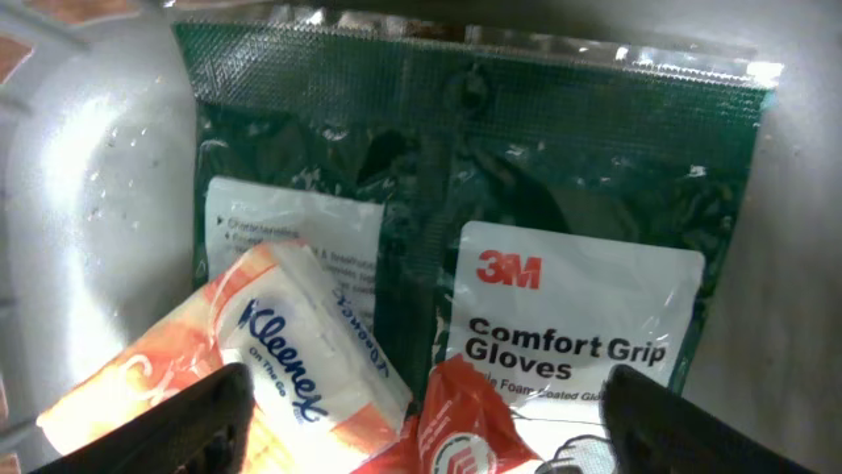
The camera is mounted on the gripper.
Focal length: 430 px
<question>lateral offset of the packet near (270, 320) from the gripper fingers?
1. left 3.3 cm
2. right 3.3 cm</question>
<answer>1.</answer>
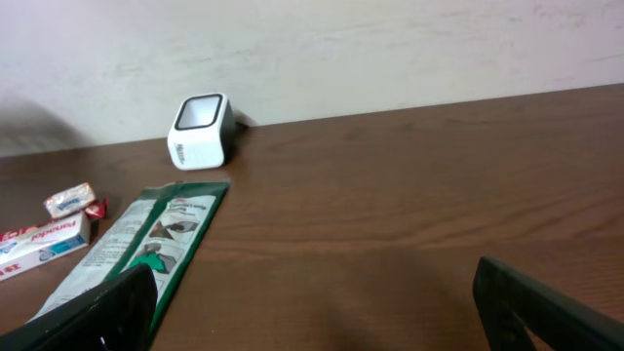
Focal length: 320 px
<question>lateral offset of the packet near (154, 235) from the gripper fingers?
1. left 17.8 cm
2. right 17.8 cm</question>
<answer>1.</answer>
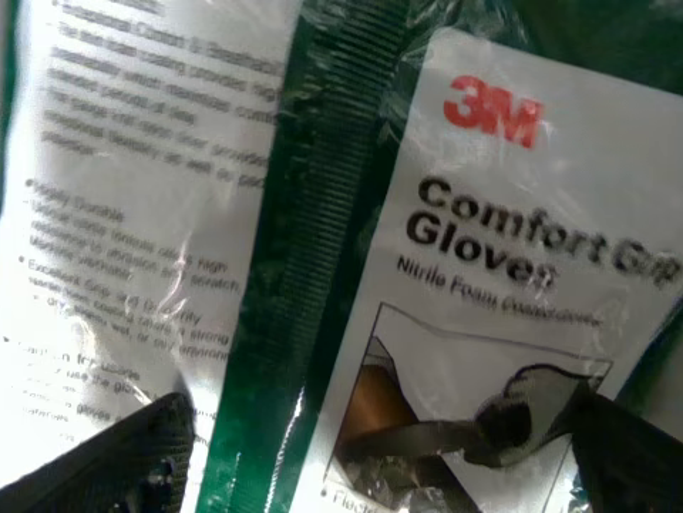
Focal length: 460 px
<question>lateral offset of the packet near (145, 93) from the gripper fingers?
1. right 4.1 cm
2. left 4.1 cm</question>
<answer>2.</answer>
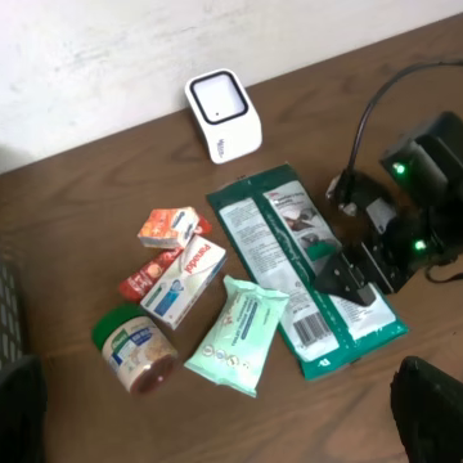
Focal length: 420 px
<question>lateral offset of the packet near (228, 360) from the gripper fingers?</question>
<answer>Right 1.4 cm.</answer>
